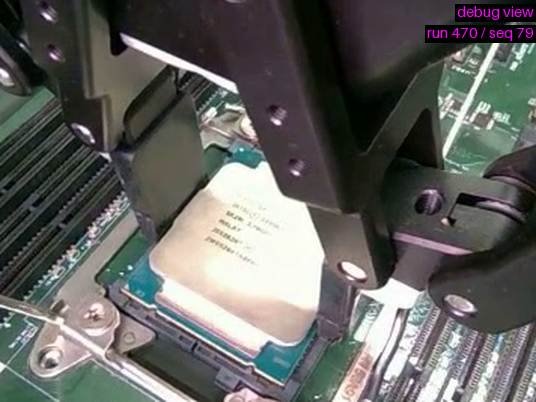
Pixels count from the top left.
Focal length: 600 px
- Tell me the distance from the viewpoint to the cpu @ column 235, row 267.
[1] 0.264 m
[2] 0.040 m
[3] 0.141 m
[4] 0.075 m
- 3
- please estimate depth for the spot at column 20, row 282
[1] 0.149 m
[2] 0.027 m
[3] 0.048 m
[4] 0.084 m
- 1
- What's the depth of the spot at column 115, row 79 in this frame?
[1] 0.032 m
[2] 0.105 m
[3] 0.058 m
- 2
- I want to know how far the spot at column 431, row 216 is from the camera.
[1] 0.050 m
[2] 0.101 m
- 2
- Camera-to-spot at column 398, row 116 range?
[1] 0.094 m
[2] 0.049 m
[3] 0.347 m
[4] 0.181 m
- 1
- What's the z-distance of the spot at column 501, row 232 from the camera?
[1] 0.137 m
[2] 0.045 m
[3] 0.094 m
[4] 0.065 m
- 3
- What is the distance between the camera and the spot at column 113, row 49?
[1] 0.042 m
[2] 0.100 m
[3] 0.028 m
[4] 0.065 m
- 2
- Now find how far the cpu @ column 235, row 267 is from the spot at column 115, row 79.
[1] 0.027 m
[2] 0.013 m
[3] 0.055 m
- 3
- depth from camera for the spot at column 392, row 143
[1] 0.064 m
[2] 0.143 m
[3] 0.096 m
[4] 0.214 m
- 3
